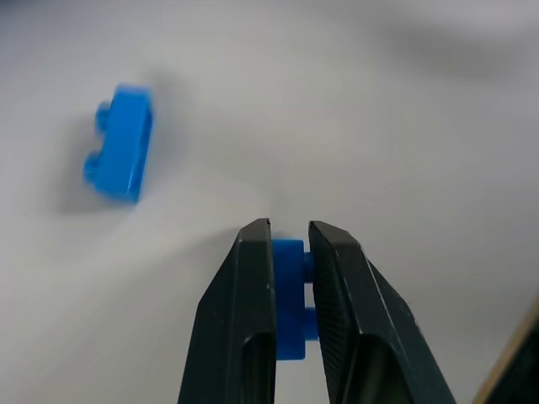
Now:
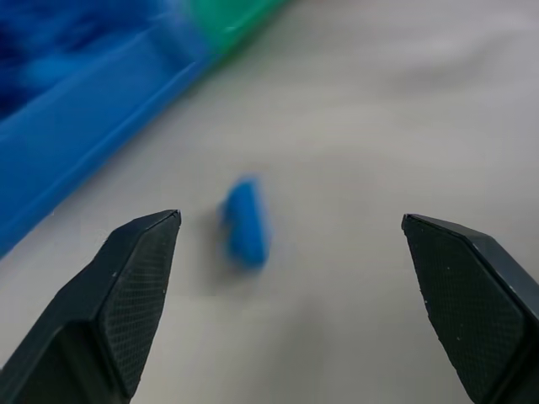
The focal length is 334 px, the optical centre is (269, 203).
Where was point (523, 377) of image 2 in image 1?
on the gripper
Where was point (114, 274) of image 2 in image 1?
on the gripper
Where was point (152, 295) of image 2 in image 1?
on the gripper
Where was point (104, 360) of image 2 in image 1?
on the gripper
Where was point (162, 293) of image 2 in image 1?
on the gripper
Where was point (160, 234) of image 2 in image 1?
on the gripper
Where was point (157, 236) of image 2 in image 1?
on the gripper
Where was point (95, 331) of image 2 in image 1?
on the gripper
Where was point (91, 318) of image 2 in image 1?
on the gripper
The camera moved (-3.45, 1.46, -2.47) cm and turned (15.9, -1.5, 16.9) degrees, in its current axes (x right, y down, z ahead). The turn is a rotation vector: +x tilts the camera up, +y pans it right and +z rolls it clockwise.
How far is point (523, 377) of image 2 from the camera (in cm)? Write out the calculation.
Same point in image 1: it moves with the camera, so can't triangulate
Depth ≈ 5.7 cm
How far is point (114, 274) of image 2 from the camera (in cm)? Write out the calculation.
Same point in image 1: it moves with the camera, so can't triangulate
Depth ≈ 6.2 cm
